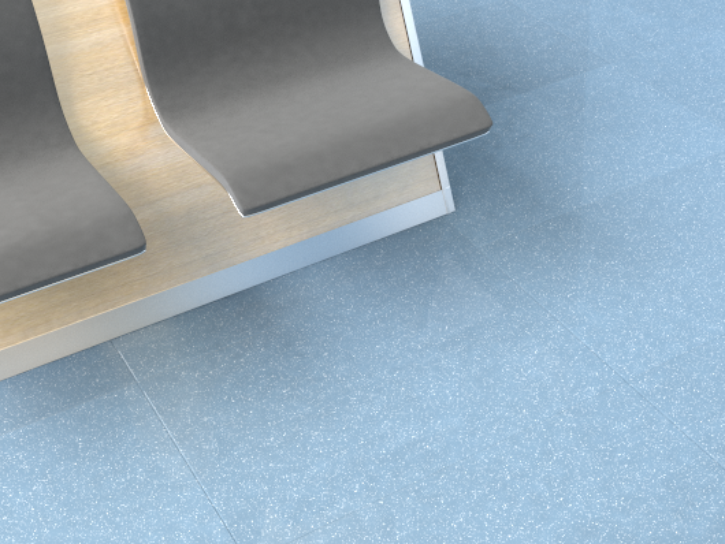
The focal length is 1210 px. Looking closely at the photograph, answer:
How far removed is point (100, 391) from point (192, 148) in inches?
18.7

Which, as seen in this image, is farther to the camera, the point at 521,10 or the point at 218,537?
the point at 521,10

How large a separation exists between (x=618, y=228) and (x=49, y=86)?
46.0 inches

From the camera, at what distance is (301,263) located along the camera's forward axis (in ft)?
8.15

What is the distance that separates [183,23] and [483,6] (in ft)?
4.65

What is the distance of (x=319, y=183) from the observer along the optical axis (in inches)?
80.1

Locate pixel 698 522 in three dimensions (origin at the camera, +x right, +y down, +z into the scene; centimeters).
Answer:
(53, 39, 188)

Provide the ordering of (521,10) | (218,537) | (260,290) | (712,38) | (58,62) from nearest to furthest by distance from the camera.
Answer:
(218,537), (58,62), (260,290), (712,38), (521,10)

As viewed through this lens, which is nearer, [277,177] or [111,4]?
[277,177]

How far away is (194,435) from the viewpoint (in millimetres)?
2125

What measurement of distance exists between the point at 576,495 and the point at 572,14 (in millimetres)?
1799

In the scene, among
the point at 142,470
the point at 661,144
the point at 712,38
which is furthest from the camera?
the point at 712,38

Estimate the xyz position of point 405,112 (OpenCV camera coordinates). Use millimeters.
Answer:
(77, -283, 2148)

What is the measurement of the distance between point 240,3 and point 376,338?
2.22 feet

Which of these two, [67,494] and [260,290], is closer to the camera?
[67,494]

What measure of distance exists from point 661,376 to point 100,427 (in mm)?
993

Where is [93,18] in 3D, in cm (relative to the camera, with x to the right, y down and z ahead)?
(-48, -46, 221)

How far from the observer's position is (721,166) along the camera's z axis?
269 cm

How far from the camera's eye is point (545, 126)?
2880 millimetres

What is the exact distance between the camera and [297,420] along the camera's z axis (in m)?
2.14

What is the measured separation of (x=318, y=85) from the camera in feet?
7.56

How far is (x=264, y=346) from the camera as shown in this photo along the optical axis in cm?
230

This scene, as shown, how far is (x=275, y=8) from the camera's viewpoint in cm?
230
